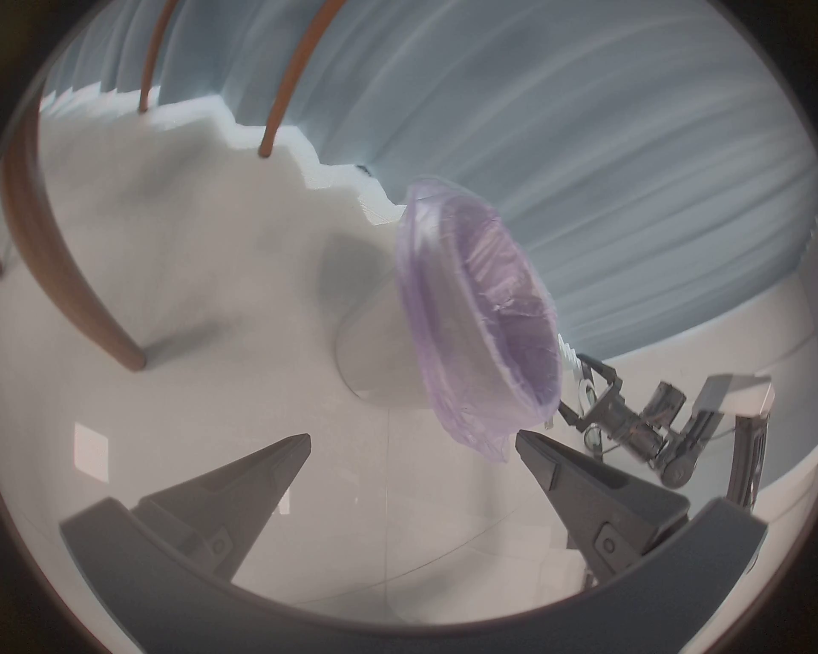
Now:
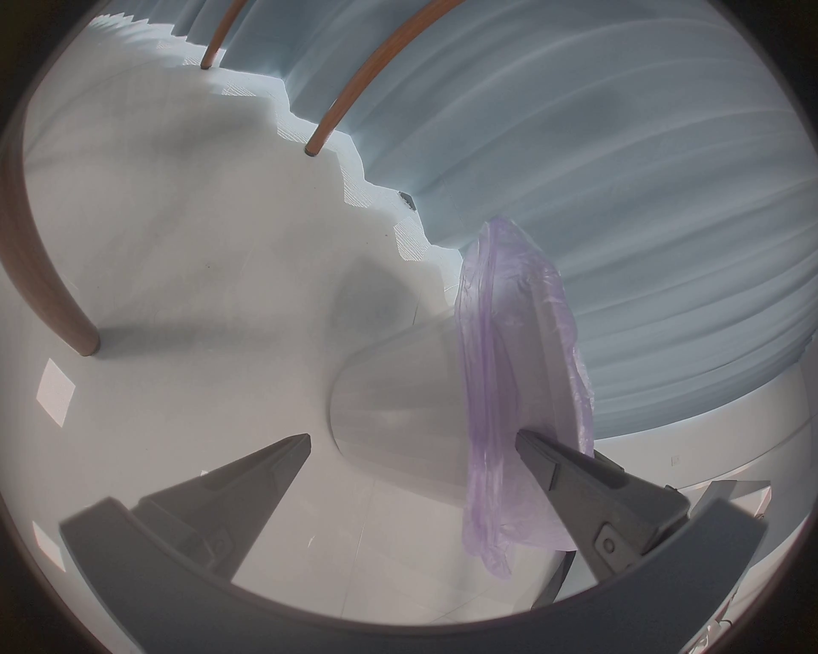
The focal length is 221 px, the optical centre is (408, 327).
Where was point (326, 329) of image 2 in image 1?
[319, 299]
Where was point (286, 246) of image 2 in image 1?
[268, 241]
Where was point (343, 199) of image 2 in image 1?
[304, 186]
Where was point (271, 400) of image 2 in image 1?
[289, 364]
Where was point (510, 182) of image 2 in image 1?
[451, 131]
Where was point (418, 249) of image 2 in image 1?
[384, 212]
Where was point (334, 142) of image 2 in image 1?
[283, 137]
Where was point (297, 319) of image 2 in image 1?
[293, 297]
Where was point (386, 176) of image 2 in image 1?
[338, 155]
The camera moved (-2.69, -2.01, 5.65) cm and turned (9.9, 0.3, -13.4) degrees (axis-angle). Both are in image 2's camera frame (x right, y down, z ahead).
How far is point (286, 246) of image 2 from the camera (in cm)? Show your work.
Same point in image 1: (268, 241)
Lens distortion: too large to triangulate
Depth by eye ≈ 25.9 cm
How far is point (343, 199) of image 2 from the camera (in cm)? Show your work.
Same point in image 1: (304, 186)
Lens distortion: too large to triangulate
Depth by eye ≈ 36.1 cm
